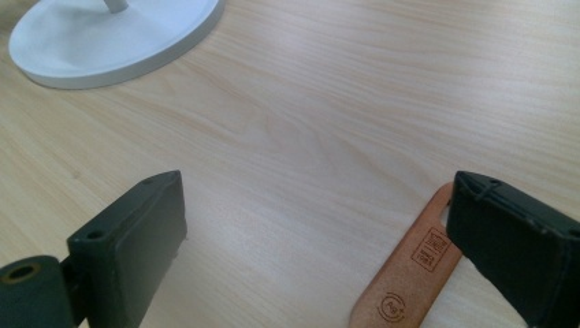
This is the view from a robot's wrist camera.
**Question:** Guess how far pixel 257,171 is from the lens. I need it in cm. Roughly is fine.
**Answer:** 18

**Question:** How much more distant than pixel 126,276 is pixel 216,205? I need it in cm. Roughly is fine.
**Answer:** 11

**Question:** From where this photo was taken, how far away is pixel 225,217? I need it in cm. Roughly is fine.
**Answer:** 16

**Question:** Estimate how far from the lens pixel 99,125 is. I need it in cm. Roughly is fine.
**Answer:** 22

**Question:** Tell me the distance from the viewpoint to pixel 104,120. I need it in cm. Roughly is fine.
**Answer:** 22

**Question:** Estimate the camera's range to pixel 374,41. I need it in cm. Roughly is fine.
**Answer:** 23

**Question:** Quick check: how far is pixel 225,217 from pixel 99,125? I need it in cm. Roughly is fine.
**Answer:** 13

